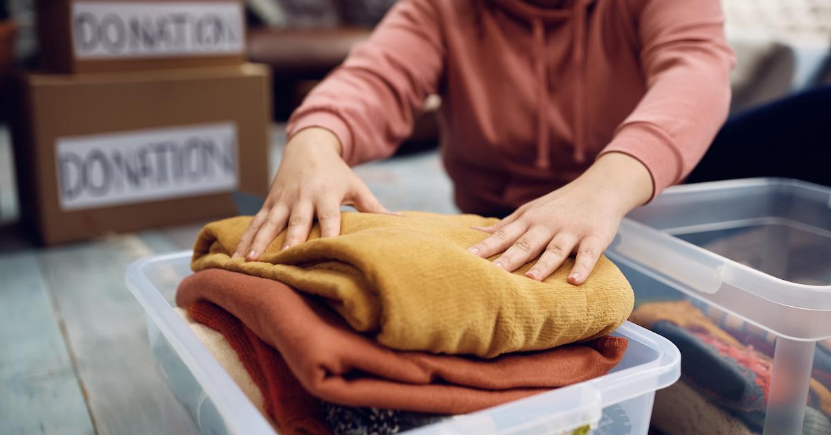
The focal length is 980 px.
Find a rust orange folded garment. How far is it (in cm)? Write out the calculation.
Pixel: (379, 365)
Endpoints: (176, 302), (605, 372)
Size in pixels = √((605 − 176)² + (372 − 302)²) = 435 px
Physical size ≈ 31.2 cm
Distance = focal length × physical size / size in pixels = 980 × 31.2 / 435 = 70.3 cm
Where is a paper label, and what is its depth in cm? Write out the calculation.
Pixel: (145, 165)
Endpoints: (57, 175), (235, 154)
Size in pixels = √((235 − 57)² + (175 − 154)²) = 179 px
Physical size ≈ 31.8 cm
Distance = focal length × physical size / size in pixels = 980 × 31.8 / 179 = 174.1 cm
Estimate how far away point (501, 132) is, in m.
1.193
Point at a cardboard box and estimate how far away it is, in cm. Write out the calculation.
Pixel: (138, 146)
Endpoints: (16, 166), (266, 127)
Size in pixels = √((266 − 16)² + (166 − 127)²) = 253 px
Physical size ≈ 44.4 cm
Distance = focal length × physical size / size in pixels = 980 × 44.4 / 253 = 172.0 cm
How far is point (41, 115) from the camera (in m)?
1.601
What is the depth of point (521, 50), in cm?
118.9
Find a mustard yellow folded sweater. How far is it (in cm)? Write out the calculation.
Pixel: (431, 285)
Endpoints: (194, 245), (623, 318)
Size in pixels = √((623 − 194)² + (318 − 245)²) = 435 px
Physical size ≈ 31.7 cm
Distance = focal length × physical size / size in pixels = 980 × 31.7 / 435 = 71.4 cm
